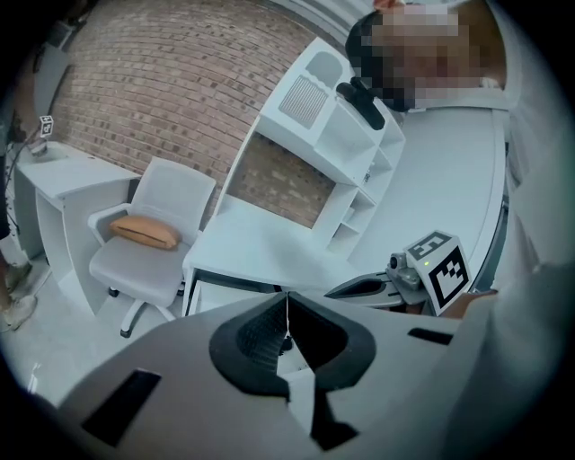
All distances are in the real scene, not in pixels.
* **pixel (x=326, y=151) / pixel (x=374, y=154) distance:** 32 cm
* **farthest of pixel (x=191, y=180) and pixel (x=326, y=151):** Pixel (x=326, y=151)
* **distance from camera to pixel (x=335, y=291):** 18 cm
* **pixel (x=332, y=229) distance from viewpoint:** 87 cm
* **spatial distance pixel (x=332, y=229) to pixel (x=358, y=206):** 35 cm
* **pixel (x=367, y=254) camera range:** 110 cm
* **pixel (x=358, y=206)/pixel (x=374, y=154) closer to camera:** Pixel (x=374, y=154)
* **pixel (x=191, y=180) to pixel (x=367, y=254) straight line:** 144 cm
